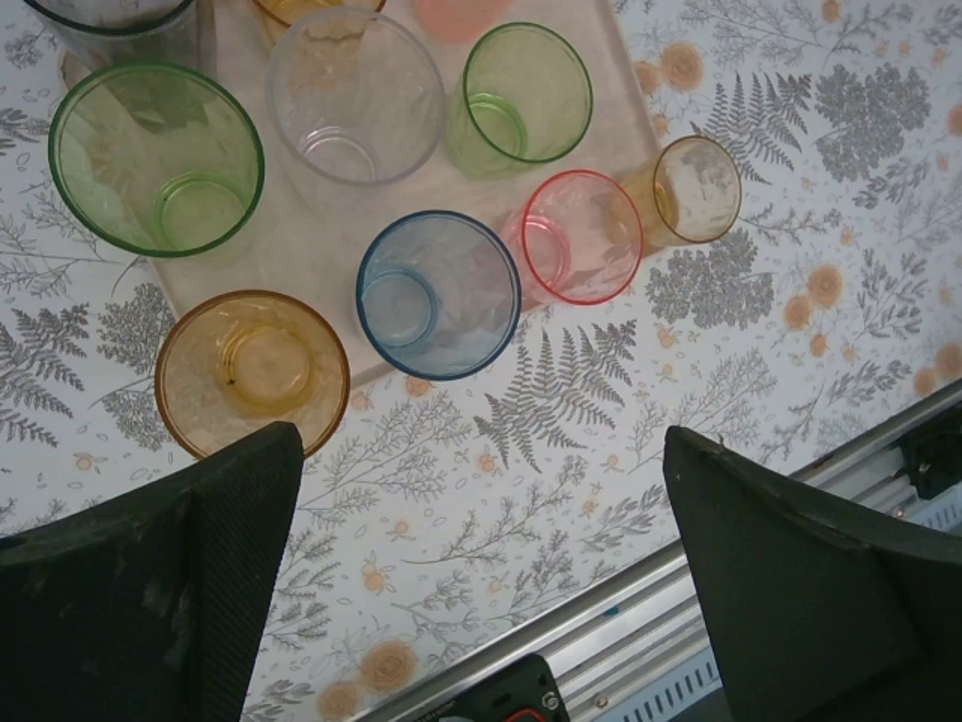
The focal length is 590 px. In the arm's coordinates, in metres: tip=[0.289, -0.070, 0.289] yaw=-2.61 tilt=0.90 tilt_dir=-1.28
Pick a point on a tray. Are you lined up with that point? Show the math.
Tray: pixel (298, 251)
Spot straight below the gripper: (369, 387)
Gap right in the picture: about -0.049 m
Gap up in the picture: about 0.093 m
Picture right, in the arm's axes = (cos(yaw), sin(yaw)) = (cos(-2.61), sin(-2.61)) = (-0.862, -0.507)
Picture up, in the arm's axes = (-sin(yaw), cos(yaw)) = (0.507, -0.862)
Move = gap right * picture right + gap up * picture up = -0.049 * (-0.862, -0.507) + 0.093 * (0.507, -0.862) = (0.089, -0.055) m
Target = tip + move = (0.289, -0.070) + (0.089, -0.055) = (0.378, -0.125) m
Distance to move = sqrt(0.089^2 + (-0.055)^2) = 0.105 m
Lined up (within 0.02 m)? 0.105 >= 0.02, so no
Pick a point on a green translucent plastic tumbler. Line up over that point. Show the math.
Green translucent plastic tumbler: pixel (155, 149)
Spot straight below the gripper: (369, 387)
Gap right in the picture: about -0.124 m
Gap up in the picture: about 0.134 m
Picture right, in the arm's axes = (cos(yaw), sin(yaw)) = (cos(-2.61), sin(-2.61)) = (-0.862, -0.507)
Picture up, in the arm's axes = (-sin(yaw), cos(yaw)) = (0.507, -0.862)
Move = gap right * picture right + gap up * picture up = -0.124 * (-0.862, -0.507) + 0.134 * (0.507, -0.862) = (0.175, -0.053) m
Target = tip + move = (0.289, -0.070) + (0.175, -0.053) = (0.464, -0.123) m
Distance to move = sqrt(0.175^2 + (-0.053)^2) = 0.183 m
Lined up before moving (within 0.02 m)? 0.183 >= 0.02, so no
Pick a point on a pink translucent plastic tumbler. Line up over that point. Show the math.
Pink translucent plastic tumbler: pixel (576, 239)
Spot straight below the gripper: (369, 387)
Gap right in the picture: about 0.150 m
Gap up in the picture: about 0.109 m
Picture right, in the arm's axes = (cos(yaw), sin(yaw)) = (cos(-2.61), sin(-2.61)) = (-0.862, -0.507)
Picture up, in the arm's axes = (-sin(yaw), cos(yaw)) = (0.507, -0.862)
Move = gap right * picture right + gap up * picture up = 0.150 * (-0.862, -0.507) + 0.109 * (0.507, -0.862) = (-0.074, -0.170) m
Target = tip + move = (0.289, -0.070) + (-0.074, -0.170) = (0.215, -0.240) m
Distance to move = sqrt((-0.074)^2 + (-0.170)^2) = 0.185 m
Lined up before moving (within 0.02 m)? 0.185 >= 0.02, so no
